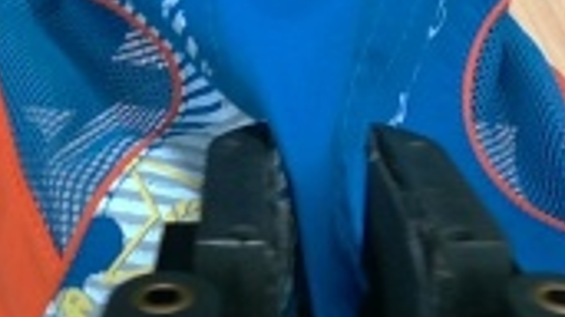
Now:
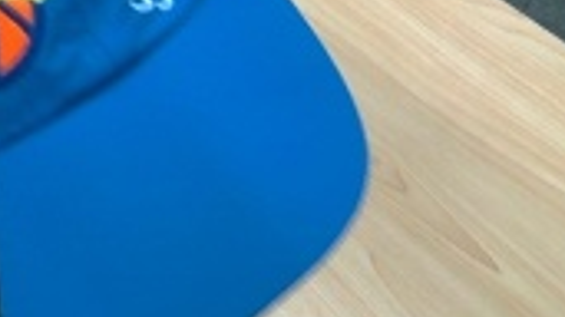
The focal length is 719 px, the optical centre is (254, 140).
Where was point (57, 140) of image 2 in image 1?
out of view
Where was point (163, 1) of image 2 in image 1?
out of view
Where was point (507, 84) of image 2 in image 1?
out of view
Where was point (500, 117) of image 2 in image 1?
out of view
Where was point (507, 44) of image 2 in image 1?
out of view
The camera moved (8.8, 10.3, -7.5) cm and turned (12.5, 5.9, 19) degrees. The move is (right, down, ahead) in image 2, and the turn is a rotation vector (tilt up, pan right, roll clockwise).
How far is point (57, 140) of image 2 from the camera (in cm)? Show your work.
Match in image 1: out of view, so can't triangulate
Estimated depth: about 17.7 cm
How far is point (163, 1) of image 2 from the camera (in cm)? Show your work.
Match in image 1: out of view, so can't triangulate
Estimated depth: about 19.5 cm
